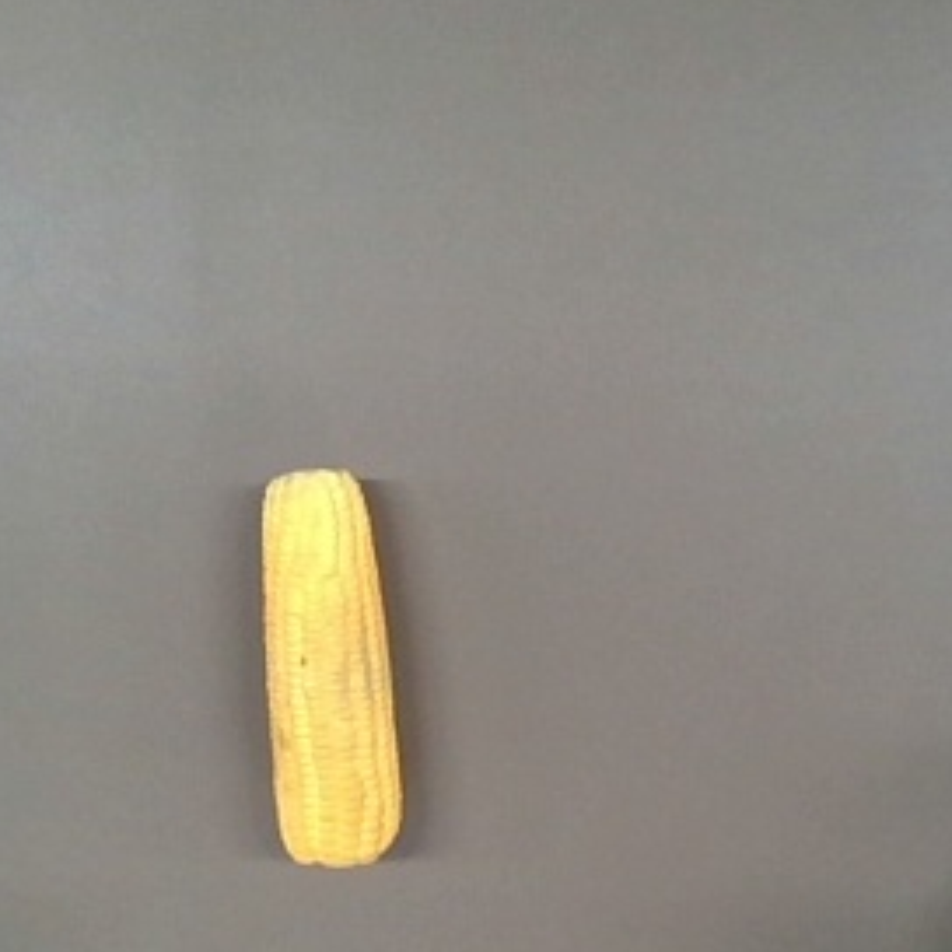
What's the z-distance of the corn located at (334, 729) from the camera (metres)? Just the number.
0.516
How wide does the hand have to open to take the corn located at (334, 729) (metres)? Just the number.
0.045
